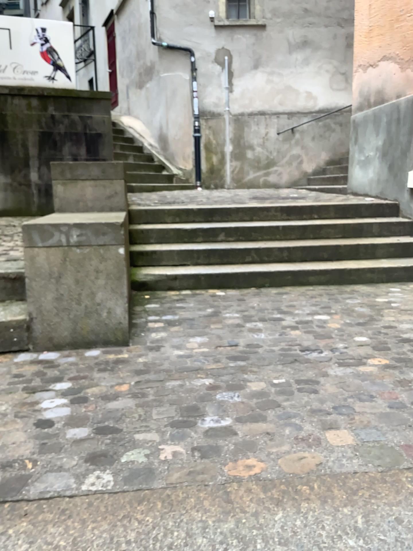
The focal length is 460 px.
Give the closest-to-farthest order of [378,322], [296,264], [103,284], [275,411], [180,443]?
[180,443] → [275,411] → [103,284] → [378,322] → [296,264]

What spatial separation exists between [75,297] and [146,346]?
1.47 ft

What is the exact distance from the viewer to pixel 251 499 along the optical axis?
1254 millimetres

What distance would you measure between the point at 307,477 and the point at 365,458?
219 mm

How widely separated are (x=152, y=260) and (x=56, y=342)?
1644mm

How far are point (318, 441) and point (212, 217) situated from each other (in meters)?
3.20

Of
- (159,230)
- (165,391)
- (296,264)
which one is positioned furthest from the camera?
(159,230)

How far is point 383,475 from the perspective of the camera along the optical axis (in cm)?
135

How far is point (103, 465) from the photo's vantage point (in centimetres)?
141

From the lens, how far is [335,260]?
4.05 m

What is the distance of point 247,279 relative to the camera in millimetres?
3834

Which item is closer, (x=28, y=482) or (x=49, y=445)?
(x=28, y=482)

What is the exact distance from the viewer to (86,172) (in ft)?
10.6

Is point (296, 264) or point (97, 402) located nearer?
point (97, 402)

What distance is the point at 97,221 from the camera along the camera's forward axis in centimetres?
233

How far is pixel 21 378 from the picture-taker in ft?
6.69

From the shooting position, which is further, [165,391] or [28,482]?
[165,391]

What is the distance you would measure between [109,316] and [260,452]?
4.02 feet

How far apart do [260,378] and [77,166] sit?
2066 millimetres

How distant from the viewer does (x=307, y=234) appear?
14.4 feet

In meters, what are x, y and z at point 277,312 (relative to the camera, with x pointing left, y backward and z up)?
(-0.47, -3.05, -0.28)

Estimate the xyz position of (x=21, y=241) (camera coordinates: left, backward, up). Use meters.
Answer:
(0.93, -2.33, 0.14)

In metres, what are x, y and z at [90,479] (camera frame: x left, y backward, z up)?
(0.33, -1.34, -0.61)
